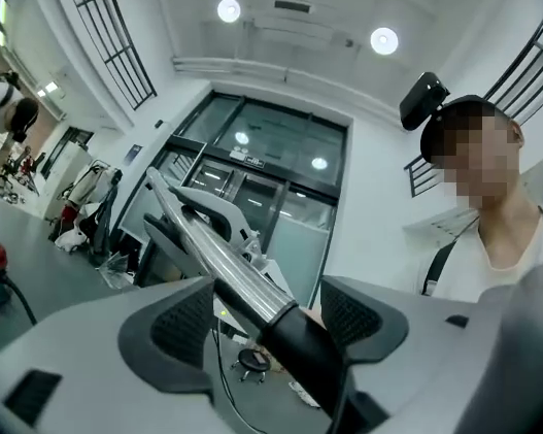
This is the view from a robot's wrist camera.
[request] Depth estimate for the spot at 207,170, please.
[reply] It's 265 centimeters away.
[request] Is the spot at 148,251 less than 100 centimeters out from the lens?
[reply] no
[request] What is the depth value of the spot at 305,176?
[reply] Maybe 268 centimeters.
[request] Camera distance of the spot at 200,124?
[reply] 309 centimeters from the camera.
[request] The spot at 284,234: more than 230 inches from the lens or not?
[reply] no
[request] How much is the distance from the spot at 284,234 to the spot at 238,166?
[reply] They're about 145 centimeters apart.
